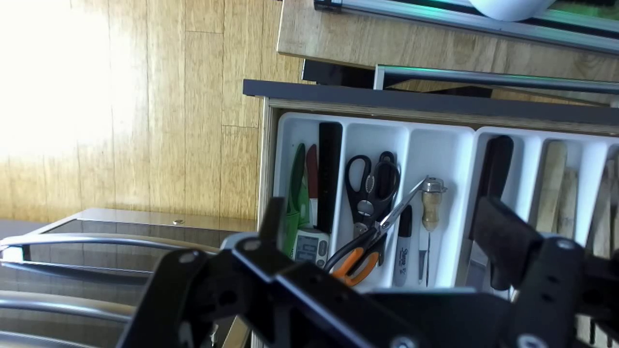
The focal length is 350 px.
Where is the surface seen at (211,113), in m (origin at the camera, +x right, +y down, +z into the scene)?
(-0.369, -0.229, 1.309)

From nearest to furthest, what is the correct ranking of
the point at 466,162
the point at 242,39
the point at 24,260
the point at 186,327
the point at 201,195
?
the point at 186,327, the point at 466,162, the point at 24,260, the point at 242,39, the point at 201,195

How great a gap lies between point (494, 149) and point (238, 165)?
0.990 metres

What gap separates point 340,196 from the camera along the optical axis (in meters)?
0.537

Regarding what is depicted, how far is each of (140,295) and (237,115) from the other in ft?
2.248

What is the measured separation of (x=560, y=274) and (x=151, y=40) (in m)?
1.427

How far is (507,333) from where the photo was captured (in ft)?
0.238

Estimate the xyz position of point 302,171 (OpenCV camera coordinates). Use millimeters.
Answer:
(-14, -5, 561)

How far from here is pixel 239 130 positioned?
52.02 inches

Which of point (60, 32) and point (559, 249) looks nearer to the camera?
point (559, 249)

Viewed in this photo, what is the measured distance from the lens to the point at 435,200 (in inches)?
21.37

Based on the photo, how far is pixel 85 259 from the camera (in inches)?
39.47

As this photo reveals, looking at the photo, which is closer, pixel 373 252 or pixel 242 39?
pixel 373 252

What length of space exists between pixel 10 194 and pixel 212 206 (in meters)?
0.800

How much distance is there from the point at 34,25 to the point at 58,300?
110.4 centimetres

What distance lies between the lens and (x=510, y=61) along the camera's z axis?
1.622ft

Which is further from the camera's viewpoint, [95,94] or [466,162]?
[95,94]

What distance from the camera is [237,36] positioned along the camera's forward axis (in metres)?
1.251

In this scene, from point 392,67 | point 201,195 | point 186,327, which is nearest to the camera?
point 186,327

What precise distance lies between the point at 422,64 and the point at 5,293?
2.860 ft

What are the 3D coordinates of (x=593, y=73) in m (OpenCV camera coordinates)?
(0.387, -0.140, 0.487)

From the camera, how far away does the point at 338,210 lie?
21.37 inches

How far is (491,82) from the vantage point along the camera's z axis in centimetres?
47.8
